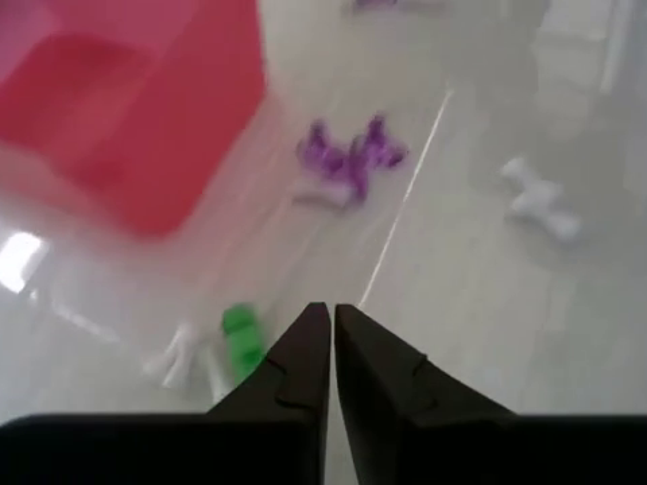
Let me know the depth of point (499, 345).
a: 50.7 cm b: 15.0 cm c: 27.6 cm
b
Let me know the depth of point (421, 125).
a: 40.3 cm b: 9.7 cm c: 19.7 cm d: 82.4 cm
c
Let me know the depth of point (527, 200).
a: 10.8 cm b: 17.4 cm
b
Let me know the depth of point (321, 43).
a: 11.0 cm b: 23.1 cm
b
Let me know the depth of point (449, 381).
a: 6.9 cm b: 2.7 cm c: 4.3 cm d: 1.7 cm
a
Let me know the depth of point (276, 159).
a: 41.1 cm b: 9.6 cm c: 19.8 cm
c
